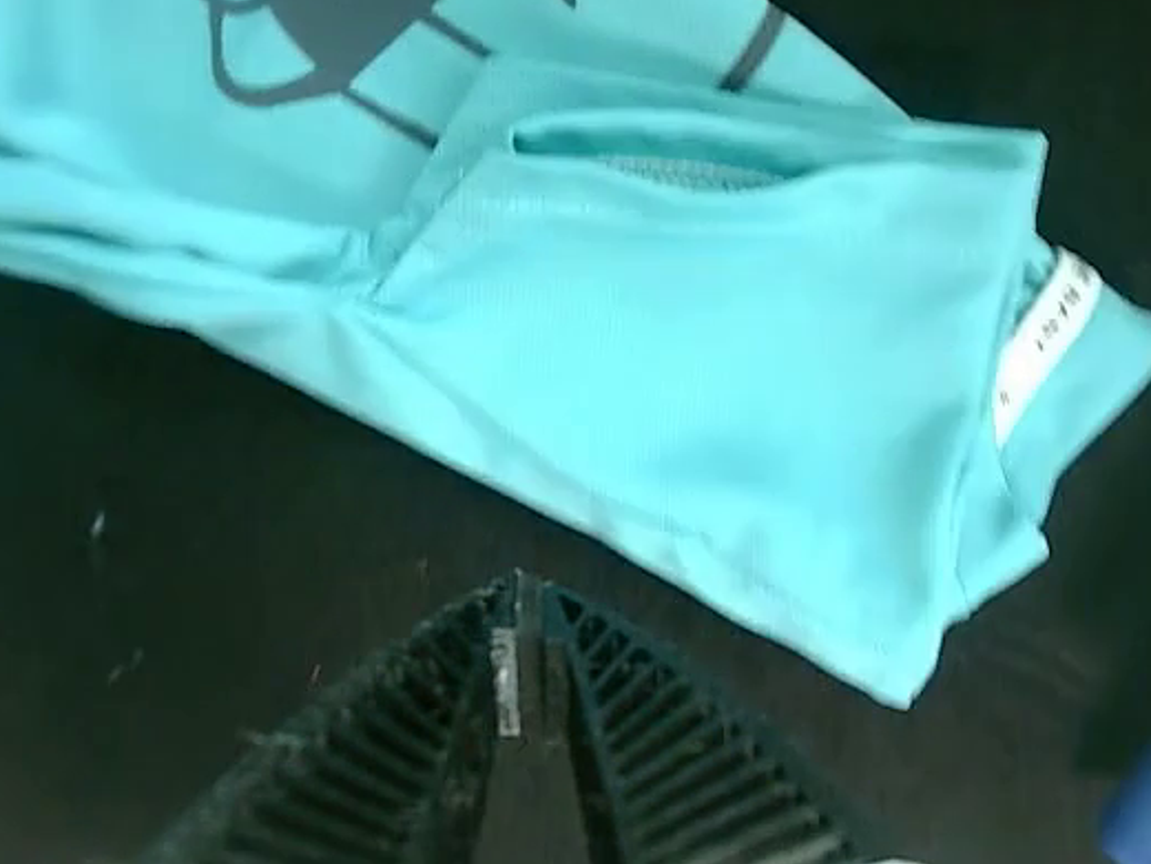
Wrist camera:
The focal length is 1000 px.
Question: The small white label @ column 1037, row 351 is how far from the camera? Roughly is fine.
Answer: The camera is 22 cm from the small white label @ column 1037, row 351.

